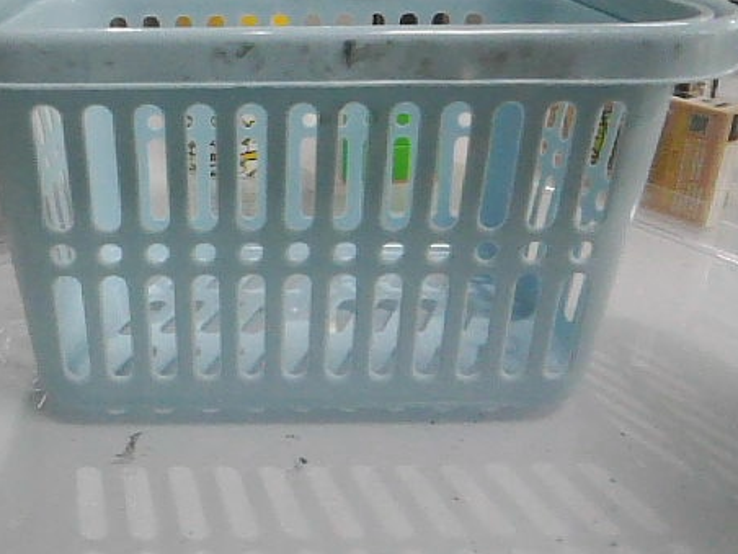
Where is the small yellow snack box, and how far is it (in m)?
(686, 167), 0.539 m
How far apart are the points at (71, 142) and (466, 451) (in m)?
0.213
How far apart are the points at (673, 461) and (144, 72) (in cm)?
27.4
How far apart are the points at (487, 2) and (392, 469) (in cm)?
27.9
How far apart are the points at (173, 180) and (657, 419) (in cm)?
24.8
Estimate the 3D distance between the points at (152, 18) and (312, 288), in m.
0.223
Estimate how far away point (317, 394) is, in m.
0.358
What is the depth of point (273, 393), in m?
0.358
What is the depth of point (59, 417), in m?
0.375
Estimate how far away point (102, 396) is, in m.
0.358
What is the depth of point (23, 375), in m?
0.405
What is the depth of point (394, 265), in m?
0.327
